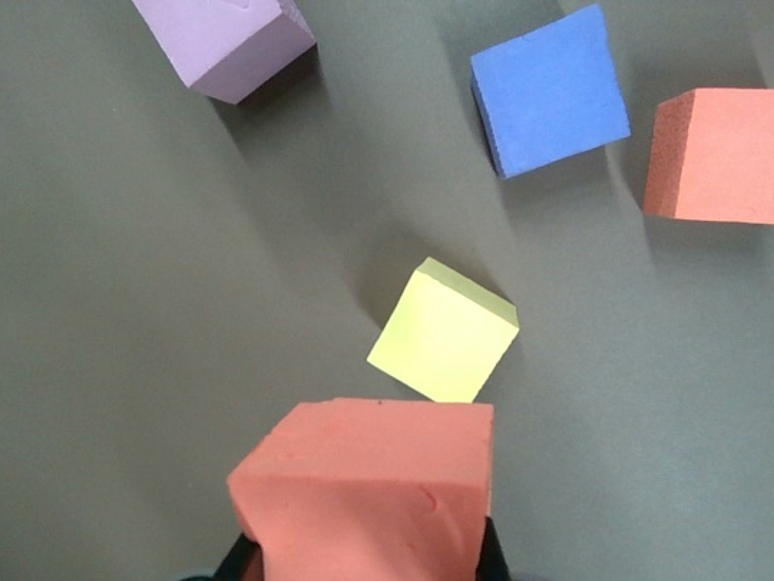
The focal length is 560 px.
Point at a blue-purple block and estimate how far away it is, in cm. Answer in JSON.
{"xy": [551, 89], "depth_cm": 26.1}
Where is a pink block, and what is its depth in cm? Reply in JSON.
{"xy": [224, 43], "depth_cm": 27.3}
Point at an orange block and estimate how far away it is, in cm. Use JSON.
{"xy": [366, 553], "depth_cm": 12.7}
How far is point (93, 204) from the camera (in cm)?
37.0
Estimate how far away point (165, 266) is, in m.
0.38
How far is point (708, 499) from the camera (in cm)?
37.0
